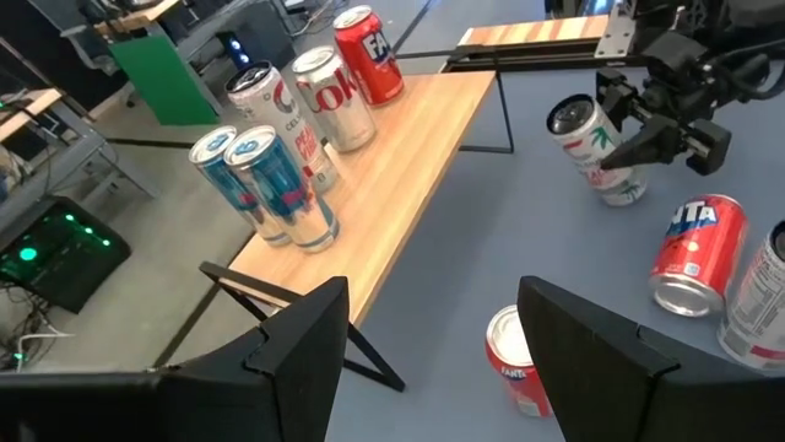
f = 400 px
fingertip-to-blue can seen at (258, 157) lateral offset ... Left by 11.8 centimetres
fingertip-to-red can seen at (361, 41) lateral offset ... Left by 5.1 centimetres
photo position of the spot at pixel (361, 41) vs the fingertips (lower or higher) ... Higher
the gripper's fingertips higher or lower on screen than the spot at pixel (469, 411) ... Higher
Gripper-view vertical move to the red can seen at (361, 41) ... Up
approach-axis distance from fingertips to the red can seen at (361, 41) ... 38.4 centimetres
